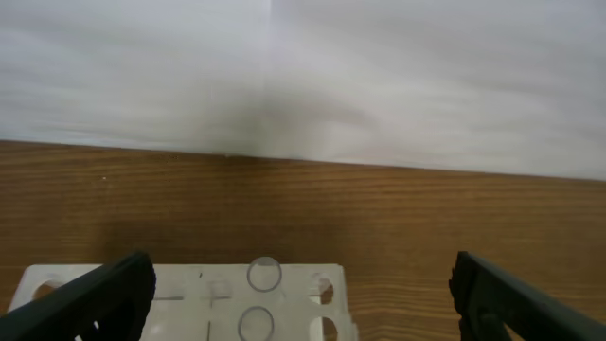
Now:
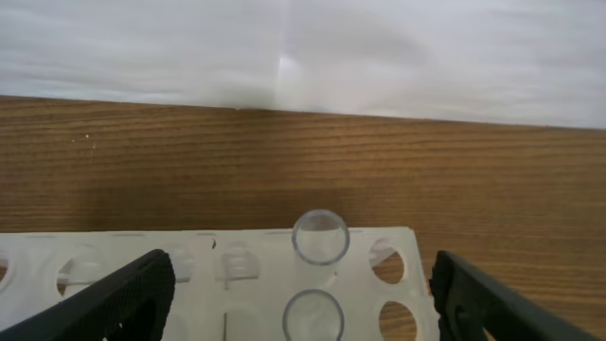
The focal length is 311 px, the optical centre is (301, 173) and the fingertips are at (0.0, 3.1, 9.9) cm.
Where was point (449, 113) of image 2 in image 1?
[403, 162]
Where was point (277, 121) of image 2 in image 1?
[260, 167]
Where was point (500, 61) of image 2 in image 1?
[438, 126]
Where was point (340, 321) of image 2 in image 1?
[271, 328]
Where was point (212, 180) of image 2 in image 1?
[204, 216]
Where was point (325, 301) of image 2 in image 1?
[265, 315]
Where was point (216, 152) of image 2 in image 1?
[208, 193]
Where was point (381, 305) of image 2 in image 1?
[318, 319]
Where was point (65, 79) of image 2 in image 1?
[89, 132]
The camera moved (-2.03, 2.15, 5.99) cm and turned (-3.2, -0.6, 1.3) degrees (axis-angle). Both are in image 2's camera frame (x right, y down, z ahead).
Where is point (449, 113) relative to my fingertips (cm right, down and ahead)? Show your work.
Same point in image 1: (403, 162)
Lens distortion: small
Corrected for the turn = (403, 162) rotated by (3.2, 0.6, -1.3) degrees = (407, 142)
Shift in x = 407 − 449 = -42 px
Pixels from centre = 407 − 301 = 106 px
Depth = (focal length × move right − pixels from centre × move ahead) ÷ shift = (311 × (-2.03) − 106 × 5.99) ÷ (-42) = (-631.33 − 634.94) ÷ (-42) = -1266.27 ÷ (-42) = 30.1 cm
Right of the camera = (x − centre x) × depth ÷ focal length = (449 − 301) × 30.1 ÷ 311 = 14.3 cm
Down from the camera = (y − centre y) × depth ÷ focal length = (113 − 173) × 30.1 ÷ 311 = -5.8 cm
From the fingertips = (right, down, depth) − fingertips = (14.3, -5.8, 30.1) − (0.0, 3.1, 9.9) = (14.3, -8.9, 20.2) cm
Would closing now pinch that exact spot? no
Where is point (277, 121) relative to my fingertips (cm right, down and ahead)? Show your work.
Same point in image 1: (260, 167)
Lens distortion: small
Corrected for the turn = (260, 167) rotated by (3.2, 0.6, -1.3) degrees = (263, 151)
Shift in y = 151 − 121 = 30 px
Pixels from centre = 151 − 173 = -22 px
Depth = (focal length × move down − pixels from centre × move ahead) ÷ shift = (311 × 2.15 − (-22) × 5.99) ÷ 30 = (668.65 − (-131.78)) ÷ 30 = 800.43 ÷ 30 = 26.7 cm
Right of the camera = (x − centre x) × depth ÷ focal length = (277 − 301) × 26.7 ÷ 311 = -2.1 cm
Down from the camera = (y − centre y) × depth ÷ focal length = (121 − 173) × 26.7 ÷ 311 = -4.5 cm
From the fingertips = (right, down, depth) − fingertips = (-2.1, -4.5, 26.7) − (0.0, 3.1, 9.9) = (-2.1, -7.6, 16.8) cm
Would closing now pinch that exact spot? no
